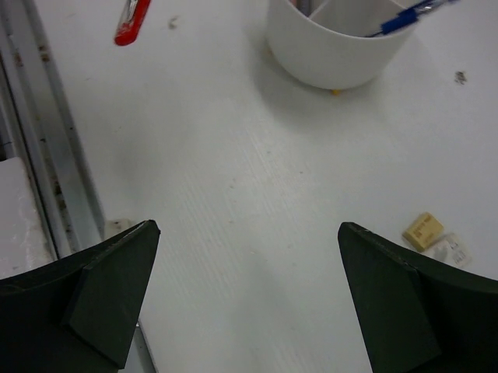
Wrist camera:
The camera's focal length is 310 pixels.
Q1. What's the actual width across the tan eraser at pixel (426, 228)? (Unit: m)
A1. 0.035 m

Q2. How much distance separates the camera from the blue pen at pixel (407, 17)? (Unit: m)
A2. 0.263 m

